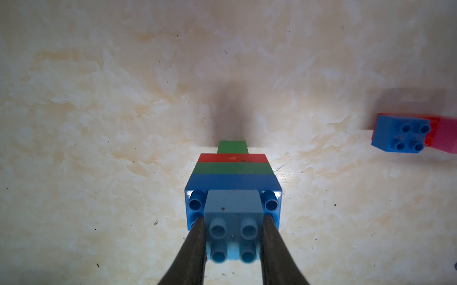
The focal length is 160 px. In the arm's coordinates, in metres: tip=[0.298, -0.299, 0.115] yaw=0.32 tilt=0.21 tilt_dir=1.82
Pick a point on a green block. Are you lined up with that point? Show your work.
Green block: at (233, 170)
Spot straight below the gripper: (229, 228)
Offset right in the picture ~ 0.004 m
Offset up in the picture ~ 0.019 m
Picture right, in the arm's axes = (cos(yaw), sin(yaw)) = (cos(0.32), sin(0.32)) = (0.949, 0.315)
Picture up, in the arm's axes = (-sin(yaw), cos(yaw)) = (-0.315, 0.949)
Move = offset right * picture right + offset up * picture up = 0.004 * (0.949, 0.315) + 0.019 * (-0.315, 0.949) = (-0.002, 0.019) m
New position = tip + move = (0.298, -0.299) + (-0.002, 0.019) = (0.296, -0.280) m
Length of the move = sqrt((-0.002)**2 + 0.019**2) = 0.019 m
Lined up (within 0.02 m)? 0.019 < 0.02, so yes
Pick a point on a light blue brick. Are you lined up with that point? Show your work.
Light blue brick: at (233, 207)
Spot straight below the gripper: (229, 228)
Offset right in the picture ~ 0.002 m
Offset up in the picture ~ 0.017 m
Picture right, in the arm's axes = (cos(yaw), sin(yaw)) = (cos(0.32), sin(0.32)) = (0.949, 0.315)
Picture up, in the arm's axes = (-sin(yaw), cos(yaw)) = (-0.315, 0.949)
Move = offset right * picture right + offset up * picture up = 0.002 * (0.949, 0.315) + 0.017 * (-0.315, 0.949) = (-0.003, 0.017) m
New position = tip + move = (0.298, -0.299) + (-0.003, 0.017) = (0.295, -0.282) m
Length of the move = sqrt((-0.003)**2 + 0.017**2) = 0.017 m
Lined up (within 0.02 m)? 0.017 < 0.02, so yes
